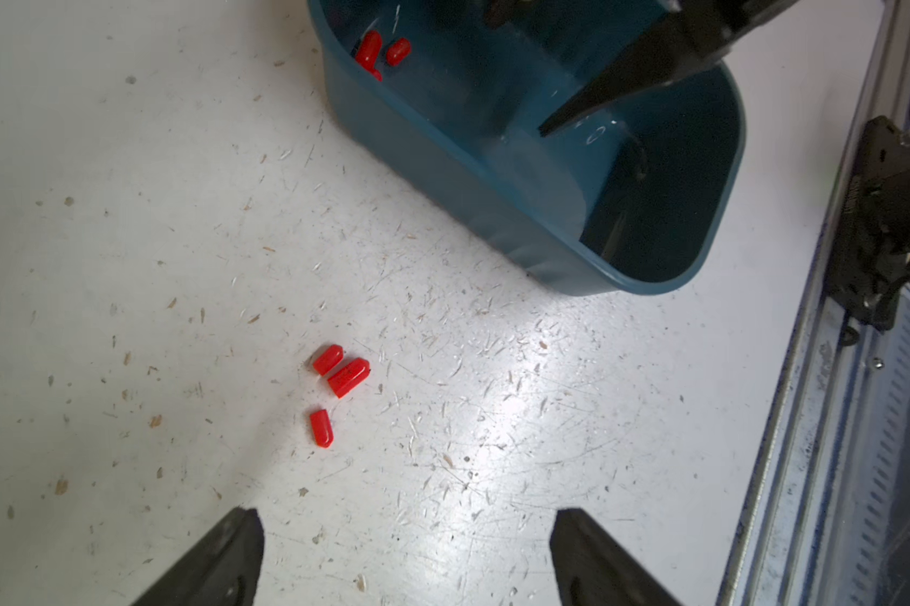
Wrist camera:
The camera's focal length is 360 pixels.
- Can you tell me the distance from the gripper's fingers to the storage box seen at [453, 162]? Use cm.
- 14.9 centimeters
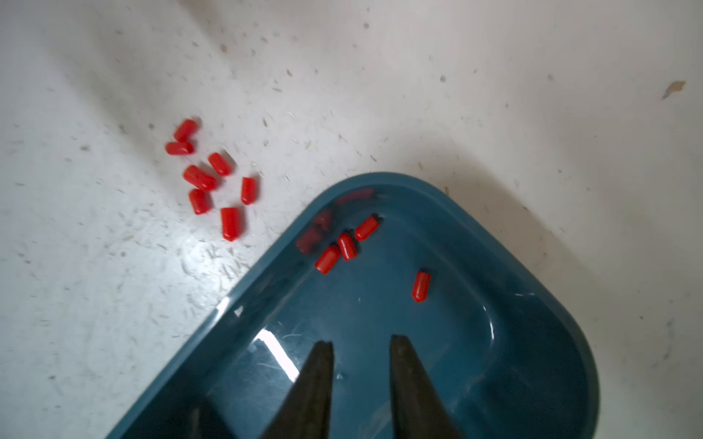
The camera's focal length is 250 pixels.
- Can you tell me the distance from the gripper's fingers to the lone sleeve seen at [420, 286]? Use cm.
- 9.2 centimeters
